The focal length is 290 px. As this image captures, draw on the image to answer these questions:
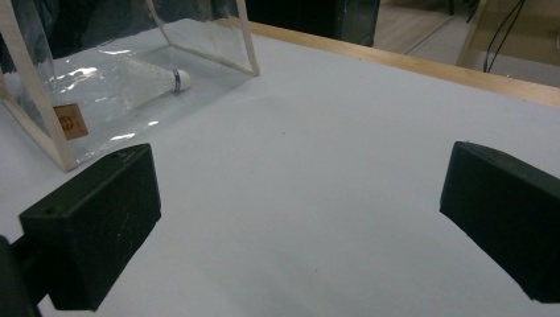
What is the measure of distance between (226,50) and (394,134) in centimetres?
24.5

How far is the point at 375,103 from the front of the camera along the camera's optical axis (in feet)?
1.07

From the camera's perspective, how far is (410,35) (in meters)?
2.37

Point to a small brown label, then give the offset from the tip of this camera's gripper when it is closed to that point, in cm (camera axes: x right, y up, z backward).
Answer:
(68, 120), offset (-19.1, 3.9, -13.3)

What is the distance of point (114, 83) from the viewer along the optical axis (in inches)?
15.20

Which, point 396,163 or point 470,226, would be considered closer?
point 470,226

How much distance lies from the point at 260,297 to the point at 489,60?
150.7 cm

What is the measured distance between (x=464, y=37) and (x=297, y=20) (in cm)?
168.5

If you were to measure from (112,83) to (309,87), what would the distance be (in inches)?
10.44

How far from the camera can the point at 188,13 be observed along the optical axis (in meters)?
0.42

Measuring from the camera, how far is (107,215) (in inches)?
2.55

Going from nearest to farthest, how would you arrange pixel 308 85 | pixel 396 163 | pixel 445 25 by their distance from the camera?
1. pixel 396 163
2. pixel 308 85
3. pixel 445 25

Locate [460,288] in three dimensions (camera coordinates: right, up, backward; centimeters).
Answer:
(10.8, -7.8, -17.1)

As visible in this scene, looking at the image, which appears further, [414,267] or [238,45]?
[238,45]

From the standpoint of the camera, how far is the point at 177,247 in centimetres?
20.0

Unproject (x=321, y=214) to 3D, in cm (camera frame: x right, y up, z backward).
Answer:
(3.2, -4.2, -21.6)

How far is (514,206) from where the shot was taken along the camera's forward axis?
69 mm

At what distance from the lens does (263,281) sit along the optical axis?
0.18m
